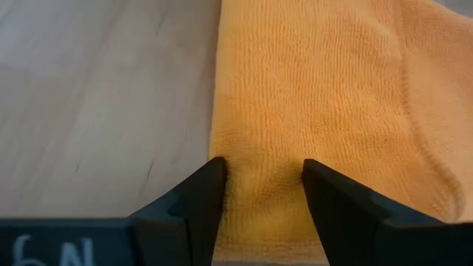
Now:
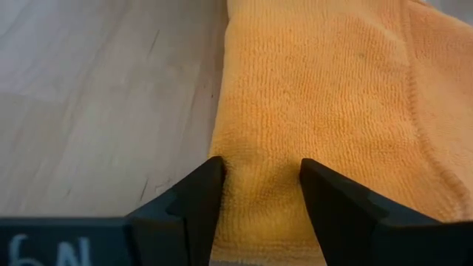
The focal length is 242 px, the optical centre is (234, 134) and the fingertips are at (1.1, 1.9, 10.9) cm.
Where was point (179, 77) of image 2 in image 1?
[187, 59]
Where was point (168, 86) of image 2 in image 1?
[175, 67]
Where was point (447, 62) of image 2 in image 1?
[437, 51]
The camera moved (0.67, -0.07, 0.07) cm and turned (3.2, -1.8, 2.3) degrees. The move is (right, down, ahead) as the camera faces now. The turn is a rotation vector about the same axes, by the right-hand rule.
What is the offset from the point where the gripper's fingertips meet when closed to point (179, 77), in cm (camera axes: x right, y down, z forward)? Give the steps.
Same point in image 1: (187, 59)
Lens distortion: small
Corrected for the turn = (187, 59) rotated by (-3.2, 1.8, -2.3) degrees = (193, 76)
Disparity in x = 193 - 179 = 14 px
Pixels from centre = 193 - 234 = -41 px
Depth = (focal length * move right - pixels from centre * move ahead) / disparity = (242 * 0.67 - (-41) * 0.07) / 14 = (162.14 - (-2.87)) / 14 = 165.01 / 14 = 11.8 cm
Right of the camera = (x - centre x) * depth / focal length = (179 - 234) * 11.8 / 242 = -2.7 cm
Down from the camera = (y - centre y) * depth / focal length = (77 - 134) * 11.8 / 242 = -2.8 cm
Offset = (right, down, depth) - fingertips = (-2.7, -2.8, 11.8) - (1.1, 1.9, 10.9) = (-3.8, -4.7, 0.9) cm
Between the fingers? no
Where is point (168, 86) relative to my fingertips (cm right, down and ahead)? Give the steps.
Same point in image 1: (175, 67)
Lens distortion: small, but there's too little parallax to triangulate reliably
Depth by eye ~ 11.8 cm
Right of the camera = (x - centre x) * depth / focal length = (168 - 234) * 11.8 / 242 = -3.2 cm
Down from the camera = (y - centre y) * depth / focal length = (86 - 134) * 11.8 / 242 = -2.3 cm
Offset = (right, down, depth) - fingertips = (-3.2, -2.3, 11.8) - (1.1, 1.9, 10.9) = (-4.3, -4.2, 0.9) cm
Between the fingers? no
